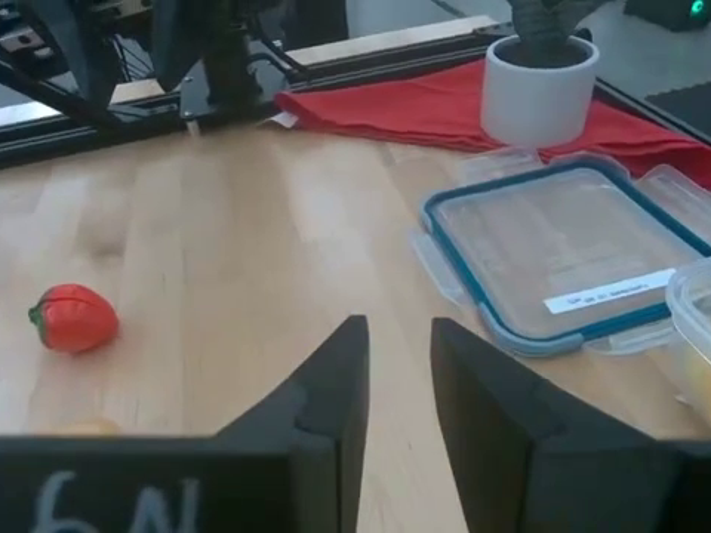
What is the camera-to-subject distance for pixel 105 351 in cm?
32.2

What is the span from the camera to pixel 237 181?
0.46m

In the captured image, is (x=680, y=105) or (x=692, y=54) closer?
(x=680, y=105)

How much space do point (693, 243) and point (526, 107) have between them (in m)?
0.18

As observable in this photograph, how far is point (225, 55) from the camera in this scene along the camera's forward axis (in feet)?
1.71

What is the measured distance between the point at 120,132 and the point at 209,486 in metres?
0.58

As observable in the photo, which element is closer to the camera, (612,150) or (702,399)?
(702,399)

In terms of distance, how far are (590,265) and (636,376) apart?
8.8cm

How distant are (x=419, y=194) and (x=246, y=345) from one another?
19.8cm

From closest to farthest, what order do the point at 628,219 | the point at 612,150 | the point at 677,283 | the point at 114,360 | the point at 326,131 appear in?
1. the point at 677,283
2. the point at 114,360
3. the point at 628,219
4. the point at 612,150
5. the point at 326,131

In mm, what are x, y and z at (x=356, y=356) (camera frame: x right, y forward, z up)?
(0, 82, -15)

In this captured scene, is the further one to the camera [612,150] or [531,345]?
[612,150]

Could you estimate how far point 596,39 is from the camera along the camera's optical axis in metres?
2.75

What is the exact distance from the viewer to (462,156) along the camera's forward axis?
453 mm

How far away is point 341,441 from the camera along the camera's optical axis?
60mm

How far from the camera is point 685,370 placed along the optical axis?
246 millimetres

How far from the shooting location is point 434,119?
50.1 centimetres

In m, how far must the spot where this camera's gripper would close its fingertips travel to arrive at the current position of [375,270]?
0.24

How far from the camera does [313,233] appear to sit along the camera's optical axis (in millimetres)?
392

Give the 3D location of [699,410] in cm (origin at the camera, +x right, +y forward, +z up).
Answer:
(17.6, 24.3, -7.4)

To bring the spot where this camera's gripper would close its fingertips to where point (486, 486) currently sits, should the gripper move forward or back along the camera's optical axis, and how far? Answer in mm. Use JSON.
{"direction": "back", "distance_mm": 33}

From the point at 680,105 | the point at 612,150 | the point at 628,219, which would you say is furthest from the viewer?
the point at 680,105

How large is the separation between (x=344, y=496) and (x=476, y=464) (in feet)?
0.09

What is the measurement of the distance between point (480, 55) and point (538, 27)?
197 millimetres

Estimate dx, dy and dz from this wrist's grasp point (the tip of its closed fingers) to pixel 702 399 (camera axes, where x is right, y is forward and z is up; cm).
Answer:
(16.2, 12.9, -4.8)

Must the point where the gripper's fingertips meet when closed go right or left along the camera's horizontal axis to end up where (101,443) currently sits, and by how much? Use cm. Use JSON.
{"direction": "left", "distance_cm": 3.1}

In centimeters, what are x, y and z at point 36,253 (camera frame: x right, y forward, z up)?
(-27.2, 41.0, 1.1)
